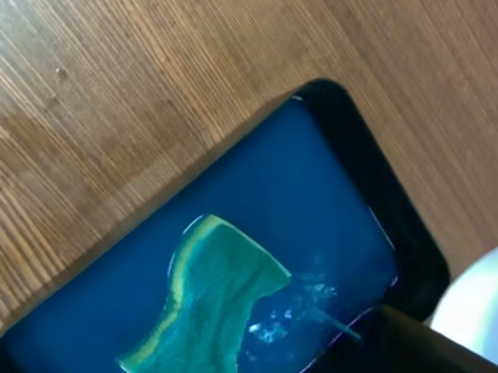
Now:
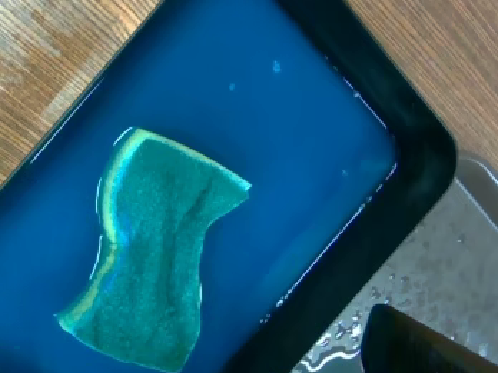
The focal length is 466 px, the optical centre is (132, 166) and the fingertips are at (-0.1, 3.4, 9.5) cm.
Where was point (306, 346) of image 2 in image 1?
out of view
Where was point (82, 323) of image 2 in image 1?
[144, 367]
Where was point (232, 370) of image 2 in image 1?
out of view
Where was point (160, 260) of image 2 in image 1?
[216, 323]
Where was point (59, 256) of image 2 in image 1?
[129, 308]
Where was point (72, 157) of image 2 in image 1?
[159, 229]
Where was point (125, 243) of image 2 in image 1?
[189, 305]
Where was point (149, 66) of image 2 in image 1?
[227, 168]
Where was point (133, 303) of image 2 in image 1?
[189, 356]
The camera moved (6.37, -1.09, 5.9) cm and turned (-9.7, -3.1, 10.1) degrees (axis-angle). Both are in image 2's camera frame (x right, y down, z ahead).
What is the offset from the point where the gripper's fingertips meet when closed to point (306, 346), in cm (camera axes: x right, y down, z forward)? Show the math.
In image 1: out of view, so can't triangulate
Depth ~ 25.2 cm
Right of the camera = (x - centre x) * depth / focal length = (306 - 132) * 25.2 / 466 = 9.4 cm
Down from the camera = (y - centre y) * depth / focal length = (346 - 166) * 25.2 / 466 = 9.7 cm
From the fingertips = (right, down, depth) - fingertips = (9.4, 9.7, 25.2) - (-0.1, 3.4, 9.5) = (9.5, 6.3, 15.7) cm
Is that point where the fingertips would close? no
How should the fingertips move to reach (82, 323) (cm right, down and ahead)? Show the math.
In image 1: (144, 367)
Lens distortion: small
Without the rotation = (144, 367) rotated by (9.7, 3.1, -10.1) degrees = (195, 273)
Parallax in x = 195 - 82 = 113 px
Pixels from centre = 195 - 132 = 63 px
Depth = (focal length * move right - pixels from centre * move ahead) / parallax = (466 * 6.37 - 63 * 5.9) / 113 = (2968.42 - 371.7) / 113 = 2596.72 / 113 = 23.0 cm
Right of the camera = (x - centre x) * depth / focal length = (82 - 132) * 23.0 / 466 = -2.5 cm
Down from the camera = (y - centre y) * depth / focal length = (323 - 166) * 23.0 / 466 = 7.7 cm
From the fingertips = (right, down, depth) - fingertips = (-2.5, 7.7, 23.0) - (-0.1, 3.4, 9.5) = (-2.4, 4.3, 13.5) cm
Is that point where the fingertips would close? no
